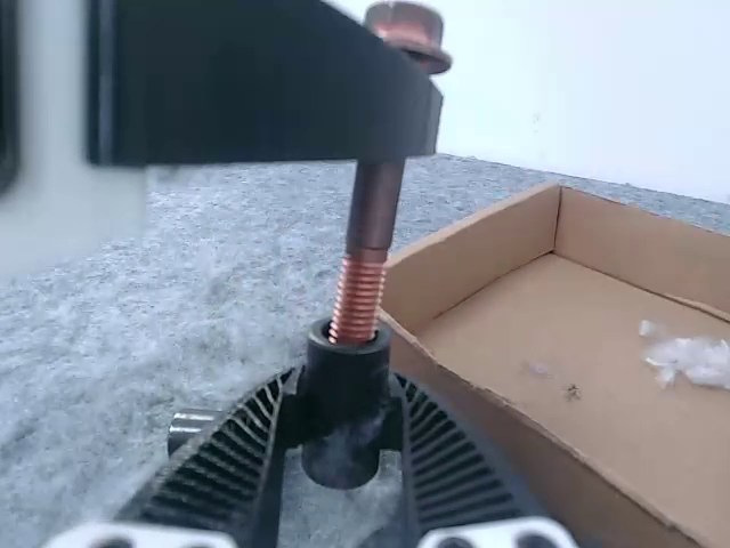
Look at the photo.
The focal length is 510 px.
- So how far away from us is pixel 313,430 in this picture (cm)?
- 10.5 cm
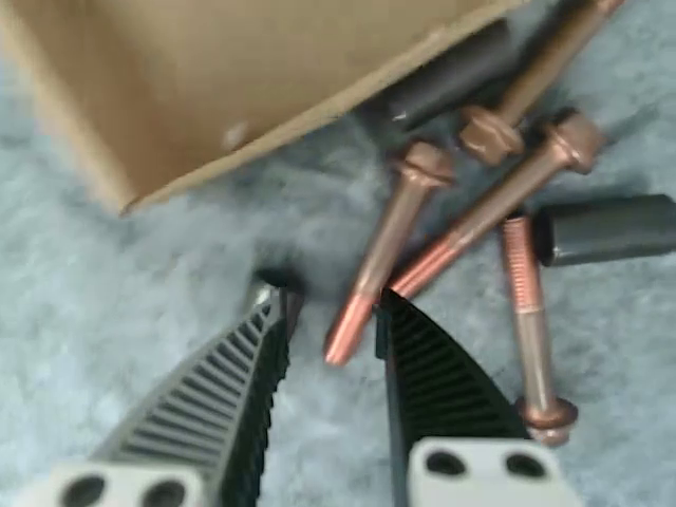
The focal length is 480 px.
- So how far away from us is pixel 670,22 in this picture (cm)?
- 13.3 cm
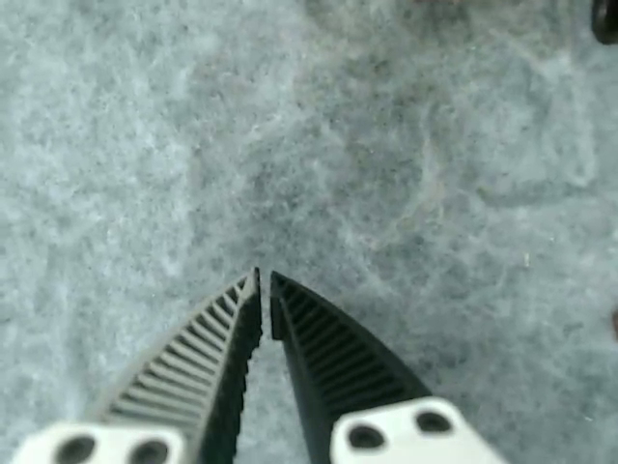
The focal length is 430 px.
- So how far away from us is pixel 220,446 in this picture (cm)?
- 7.8 cm
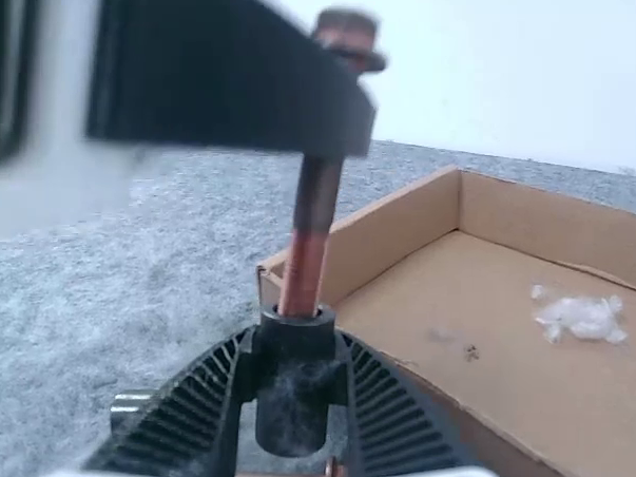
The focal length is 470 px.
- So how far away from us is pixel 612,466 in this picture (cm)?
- 15.3 cm
